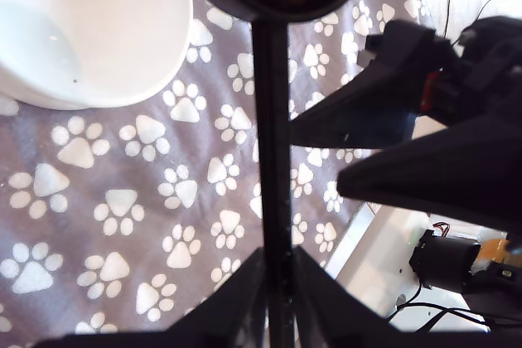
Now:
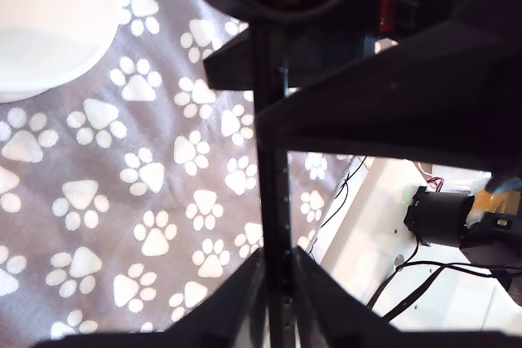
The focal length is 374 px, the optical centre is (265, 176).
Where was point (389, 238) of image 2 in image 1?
[394, 277]
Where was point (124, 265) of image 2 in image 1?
[149, 274]
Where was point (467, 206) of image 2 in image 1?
[473, 254]
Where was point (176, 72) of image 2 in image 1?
[220, 99]
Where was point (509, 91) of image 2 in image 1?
out of view
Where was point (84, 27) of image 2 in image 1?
[157, 55]
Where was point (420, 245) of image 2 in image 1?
[422, 287]
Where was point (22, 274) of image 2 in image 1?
[58, 272]
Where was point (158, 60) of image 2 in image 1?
[206, 86]
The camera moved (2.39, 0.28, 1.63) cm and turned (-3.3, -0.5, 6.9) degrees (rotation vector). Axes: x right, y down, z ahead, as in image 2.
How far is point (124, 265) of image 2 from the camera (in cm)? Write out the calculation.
Same point in image 1: (149, 274)
Lens distortion: small
With the camera's turn undone = (149, 274) rotated by (3.3, 0.5, -6.9) degrees = (165, 264)
Parallax in x = 165 - 124 = 41 px
Pixels from centre = 165 - 265 = -100 px
Depth = (focal length * move right - pixels from centre * move ahead) / parallax = (374 * 2.39 - (-100) * 1.63) / 41 = (893.86 - (-163)) / 41 = 1056.86 / 41 = 25.8 cm
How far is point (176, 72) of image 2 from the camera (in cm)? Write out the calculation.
Same point in image 1: (220, 99)
Lens distortion: small
With the camera's turn undone = (220, 99) rotated by (3.3, 0.5, -6.9) degrees = (212, 82)
Parallax in x = 212 - 176 = 36 px
Pixels from centre = 212 - 265 = -53 px
Depth = (focal length * move right - pixels from centre * move ahead) / parallax = (374 * 2.39 - (-53) * 1.63) / 36 = (893.86 - (-86.39)) / 36 = 980.25 / 36 = 27.2 cm
